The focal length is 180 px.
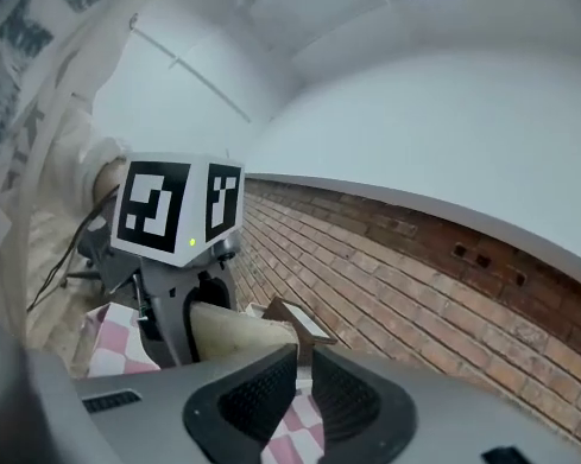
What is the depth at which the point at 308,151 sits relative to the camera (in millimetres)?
1003

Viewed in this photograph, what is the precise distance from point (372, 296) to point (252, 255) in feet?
2.657

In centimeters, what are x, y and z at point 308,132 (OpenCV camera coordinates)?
(10.9, -67.2, 114.5)

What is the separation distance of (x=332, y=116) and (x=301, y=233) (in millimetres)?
770

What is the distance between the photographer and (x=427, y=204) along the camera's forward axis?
437 mm

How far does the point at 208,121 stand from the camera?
5.855 ft

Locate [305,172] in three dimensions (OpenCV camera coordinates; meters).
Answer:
(0.075, -0.302, 0.898)

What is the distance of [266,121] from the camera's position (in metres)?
2.064

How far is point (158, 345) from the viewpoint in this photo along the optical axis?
106mm

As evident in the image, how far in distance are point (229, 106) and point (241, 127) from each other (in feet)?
0.903

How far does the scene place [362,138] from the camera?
720 mm

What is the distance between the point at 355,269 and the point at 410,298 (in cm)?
21.5

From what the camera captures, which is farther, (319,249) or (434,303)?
(319,249)

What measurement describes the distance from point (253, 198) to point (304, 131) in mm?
719

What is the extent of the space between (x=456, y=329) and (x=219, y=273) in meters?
0.549

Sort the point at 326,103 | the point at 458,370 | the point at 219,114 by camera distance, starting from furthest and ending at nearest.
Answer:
the point at 219,114
the point at 326,103
the point at 458,370

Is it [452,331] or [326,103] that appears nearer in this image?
[452,331]

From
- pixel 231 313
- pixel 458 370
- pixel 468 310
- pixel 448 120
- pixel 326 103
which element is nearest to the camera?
pixel 231 313

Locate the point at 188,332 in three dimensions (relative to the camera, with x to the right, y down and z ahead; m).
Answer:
(-0.086, 0.079, 0.123)

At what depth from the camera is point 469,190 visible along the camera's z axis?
0.326 meters

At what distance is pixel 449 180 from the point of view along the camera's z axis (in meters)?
0.376

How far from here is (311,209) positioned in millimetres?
958

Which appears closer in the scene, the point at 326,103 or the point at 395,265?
the point at 395,265
